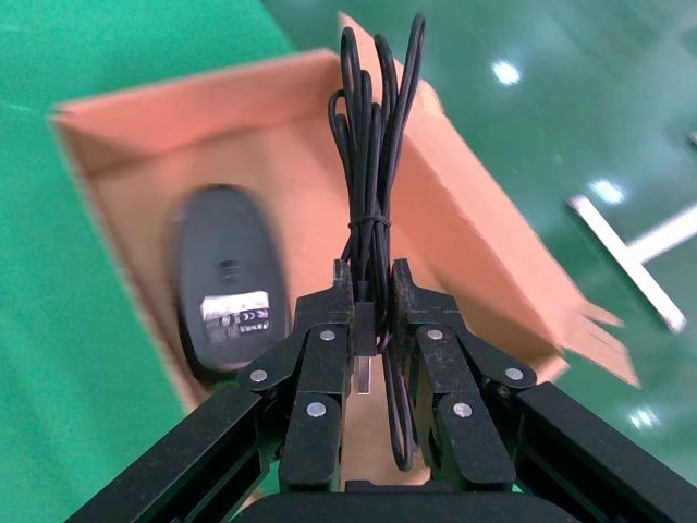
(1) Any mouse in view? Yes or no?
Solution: Yes
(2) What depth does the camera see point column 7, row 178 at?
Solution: 27 centimeters
